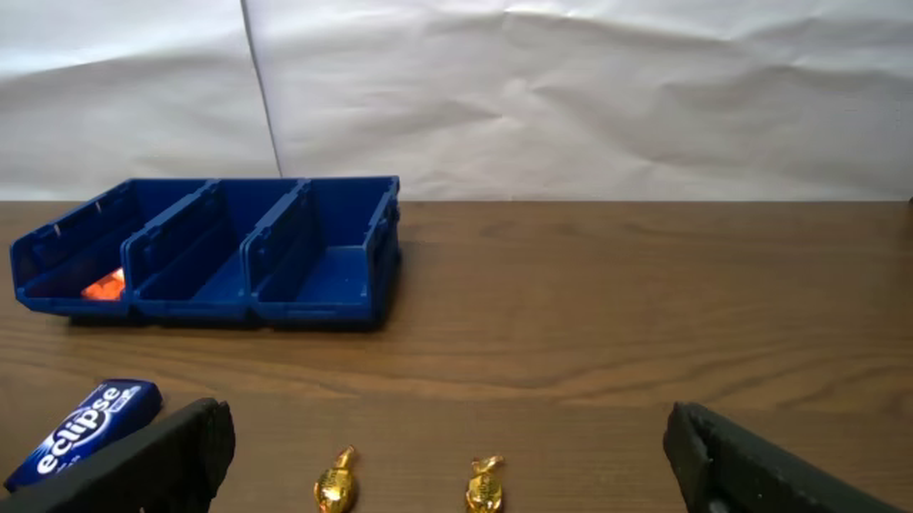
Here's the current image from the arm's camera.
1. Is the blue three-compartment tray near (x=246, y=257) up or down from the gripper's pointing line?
Down
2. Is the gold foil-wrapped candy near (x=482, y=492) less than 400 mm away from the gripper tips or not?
Yes
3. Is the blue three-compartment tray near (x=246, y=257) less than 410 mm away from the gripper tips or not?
Yes
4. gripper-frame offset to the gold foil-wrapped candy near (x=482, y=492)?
Right 14 mm, down 162 mm, forward 94 mm
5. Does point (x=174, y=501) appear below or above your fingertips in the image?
Below
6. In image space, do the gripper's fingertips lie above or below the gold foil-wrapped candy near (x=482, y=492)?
Above
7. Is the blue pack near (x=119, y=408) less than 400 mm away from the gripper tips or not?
Yes
